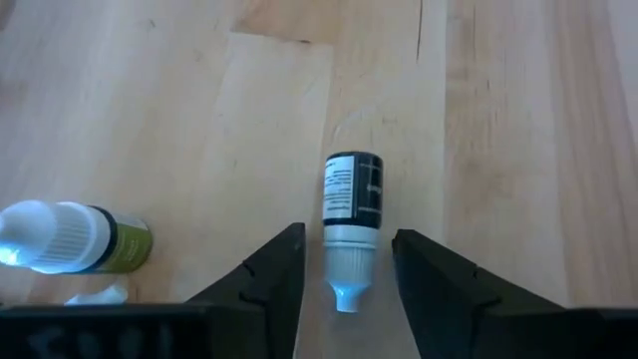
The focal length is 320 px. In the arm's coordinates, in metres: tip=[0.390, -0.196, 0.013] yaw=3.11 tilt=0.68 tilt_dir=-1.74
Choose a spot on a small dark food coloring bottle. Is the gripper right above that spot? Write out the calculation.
Small dark food coloring bottle: at (351, 199)
Where the gripper would land: (351, 238)
Offset right in the image ≈ -0.002 m
Offset up in the image ≈ 0.010 m
Image right, in the arm's axes = (cos(yaw), sin(yaw)) = (cos(3.11), sin(3.11)) = (-1.000, 0.032)
Image up, in the arm's axes = (-sin(yaw), cos(yaw)) = (-0.032, -1.000)
Move = offset right · image right + offset up · image up = -0.002 · (-1.000, 0.032) + 0.010 · (-0.032, -1.000) = (0.002, -0.010) m
New position = tip + move = (0.390, -0.196) + (0.002, -0.010) = (0.392, -0.206) m
Length of the move = √(0.002² + (-0.010)²) = 0.010 m
Lined up (within 0.02 m)? 0.010 < 0.02, so yes
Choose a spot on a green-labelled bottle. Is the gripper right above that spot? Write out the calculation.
Green-labelled bottle: at (76, 239)
Where the gripper would land: (351, 238)
Offset right in the image ≈ -0.074 m
Offset up in the image ≈ -0.005 m
Image right, in the arm's axes = (cos(yaw), sin(yaw)) = (cos(3.11), sin(3.11)) = (-1.000, 0.032)
Image up, in the arm's axes = (-sin(yaw), cos(yaw)) = (-0.032, -1.000)
Move = offset right · image right + offset up · image up = -0.074 · (-1.000, 0.032) + (-0.005) · (-0.032, -1.000) = (0.074, 0.003) m
New position = tip + move = (0.390, -0.196) + (0.074, 0.003) = (0.464, -0.193) m
Length of the move = √(0.074² + 0.003²) = 0.074 m
Lined up (within 0.02 m)? 0.074 ≥ 0.02, so no
